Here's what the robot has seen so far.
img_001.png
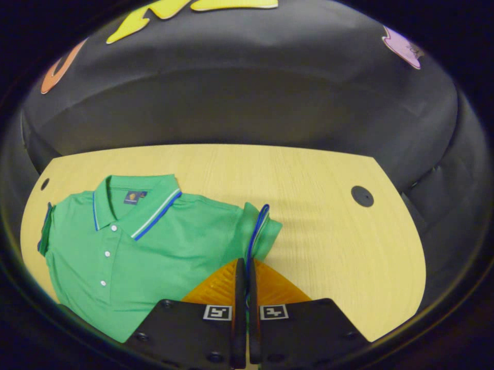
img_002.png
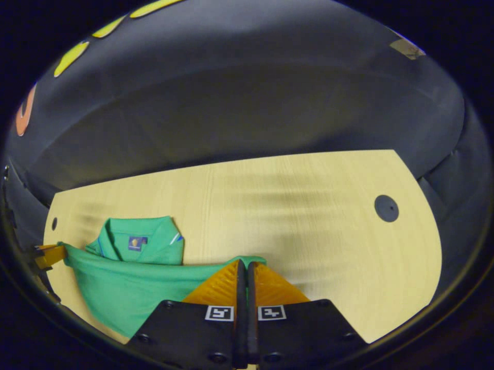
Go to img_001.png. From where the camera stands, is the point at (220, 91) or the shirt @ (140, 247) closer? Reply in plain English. I'd say the shirt @ (140, 247).
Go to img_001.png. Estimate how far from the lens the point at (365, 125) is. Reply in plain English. Approximately 28 cm.
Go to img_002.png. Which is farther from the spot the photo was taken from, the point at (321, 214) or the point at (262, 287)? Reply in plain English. My answer is the point at (321, 214).
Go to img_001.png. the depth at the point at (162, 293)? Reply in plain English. The camera is 13 cm from the point at (162, 293).
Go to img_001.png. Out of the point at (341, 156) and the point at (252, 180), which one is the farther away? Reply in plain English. The more distant is the point at (341, 156).
